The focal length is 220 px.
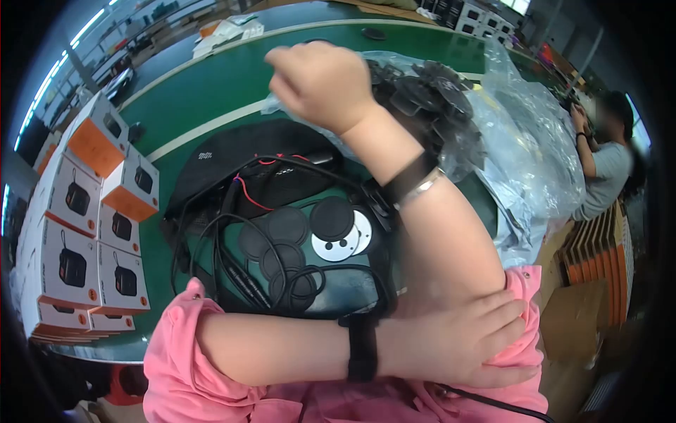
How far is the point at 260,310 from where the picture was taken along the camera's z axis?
0.250 m

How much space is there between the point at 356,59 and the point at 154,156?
42.3cm

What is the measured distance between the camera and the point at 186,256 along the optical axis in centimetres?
27.8

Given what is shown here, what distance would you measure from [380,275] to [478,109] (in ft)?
1.181

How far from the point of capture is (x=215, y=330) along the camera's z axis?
0.482ft

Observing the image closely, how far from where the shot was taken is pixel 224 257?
0.264m

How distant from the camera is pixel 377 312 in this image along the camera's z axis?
0.258 metres

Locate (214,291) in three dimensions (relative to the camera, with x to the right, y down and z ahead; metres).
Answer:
(-0.151, 0.099, 0.242)

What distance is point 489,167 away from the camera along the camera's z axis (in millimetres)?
313

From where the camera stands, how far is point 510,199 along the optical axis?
0.954ft

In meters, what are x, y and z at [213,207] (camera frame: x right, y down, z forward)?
(-0.176, -0.012, 0.294)

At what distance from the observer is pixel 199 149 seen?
29.1 centimetres

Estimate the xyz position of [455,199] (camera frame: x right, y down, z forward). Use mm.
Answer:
(116, -15, 176)

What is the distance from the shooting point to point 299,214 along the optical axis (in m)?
0.300
